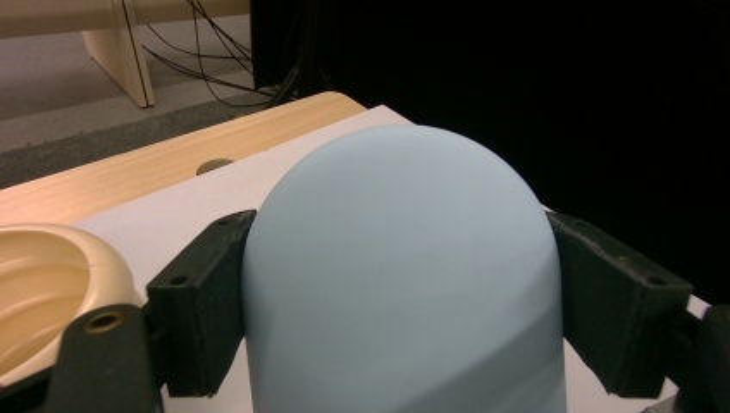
1. The spot at (x=274, y=159) or the spot at (x=49, y=42), which one's closer? Answer in JSON.
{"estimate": "spot at (x=274, y=159)"}
2. The spot at (x=579, y=396) and the cream plastic tub @ (x=43, y=283): which of them is farther from the lens? Answer in JSON.
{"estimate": "spot at (x=579, y=396)"}
3. Is the spot at (x=49, y=233) in front of the spot at (x=264, y=97), as seen from the camera? Answer in JSON.
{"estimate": true}
4. If I'm looking through this camera, how far away is the spot at (x=291, y=88) in inches? Answer in JSON.
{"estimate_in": 56.8}
5. Give an estimate of the distance between the spot at (x=274, y=159) and the cream plastic tub @ (x=43, y=283). Report lengths in inches. Answer in JSON.
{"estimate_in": 9.5}
